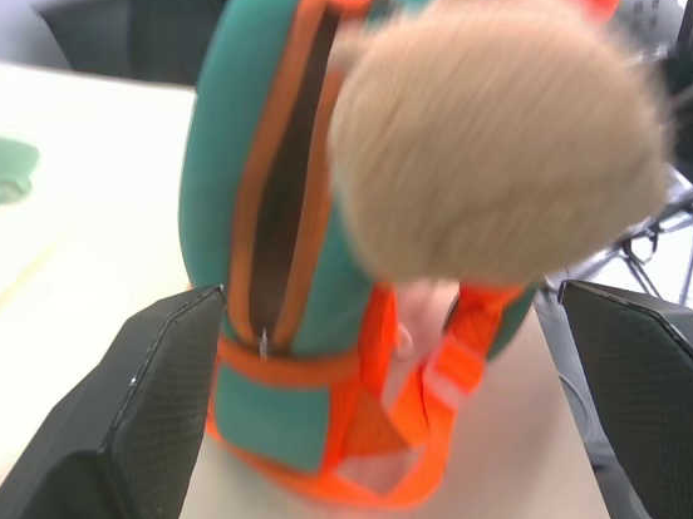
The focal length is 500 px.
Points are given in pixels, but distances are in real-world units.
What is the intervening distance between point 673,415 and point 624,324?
0.053 feet

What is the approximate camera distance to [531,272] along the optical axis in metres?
0.094

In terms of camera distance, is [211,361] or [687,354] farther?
[211,361]

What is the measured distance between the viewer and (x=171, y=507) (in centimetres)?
7.1

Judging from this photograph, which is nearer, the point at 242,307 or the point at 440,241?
the point at 440,241

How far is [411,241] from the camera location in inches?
3.67

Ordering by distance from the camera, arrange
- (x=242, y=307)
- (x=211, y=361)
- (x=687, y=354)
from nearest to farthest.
(x=687, y=354), (x=211, y=361), (x=242, y=307)

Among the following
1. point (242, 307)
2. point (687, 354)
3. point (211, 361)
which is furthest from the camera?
point (242, 307)

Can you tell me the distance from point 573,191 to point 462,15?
0.114 ft

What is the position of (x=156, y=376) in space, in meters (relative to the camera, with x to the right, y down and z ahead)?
(-0.026, 0.016, 0.067)

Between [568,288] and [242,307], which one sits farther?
[242,307]

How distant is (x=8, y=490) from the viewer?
0.053 meters

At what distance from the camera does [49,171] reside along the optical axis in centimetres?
45.2

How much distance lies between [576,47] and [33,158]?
1.678 feet

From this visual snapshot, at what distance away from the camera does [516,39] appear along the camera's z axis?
0.080m

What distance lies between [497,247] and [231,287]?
9.2 cm

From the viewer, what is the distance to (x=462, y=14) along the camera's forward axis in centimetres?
8.3

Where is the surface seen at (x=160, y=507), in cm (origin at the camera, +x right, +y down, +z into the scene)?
(-2.6, 3.4, 6.7)

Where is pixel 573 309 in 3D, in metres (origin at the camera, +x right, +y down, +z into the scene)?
(0.043, 0.009, 0.094)

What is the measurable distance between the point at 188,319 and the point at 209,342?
1.1cm

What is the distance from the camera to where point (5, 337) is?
0.306m

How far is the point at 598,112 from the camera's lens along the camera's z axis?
8.0 cm
